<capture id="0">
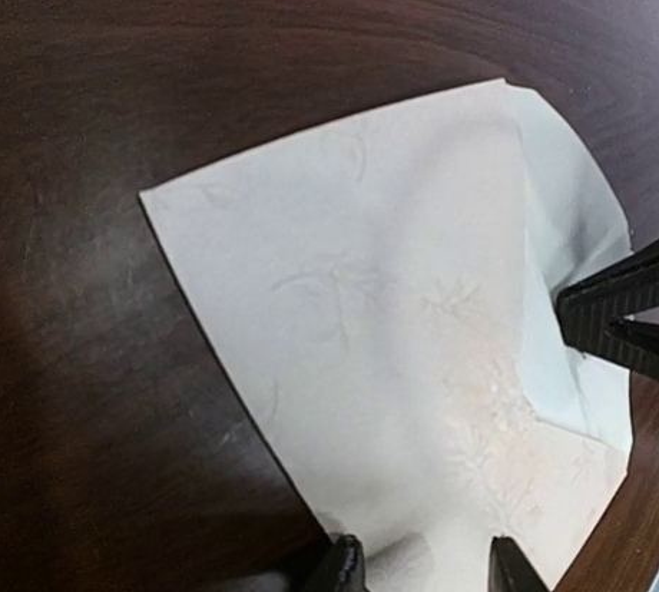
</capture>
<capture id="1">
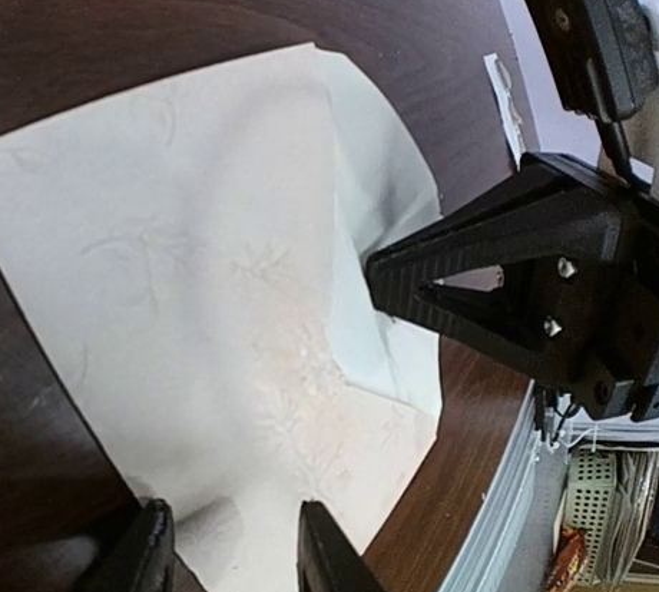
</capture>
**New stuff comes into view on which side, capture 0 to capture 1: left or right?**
Right.

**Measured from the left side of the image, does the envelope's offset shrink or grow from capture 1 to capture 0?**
Grow.

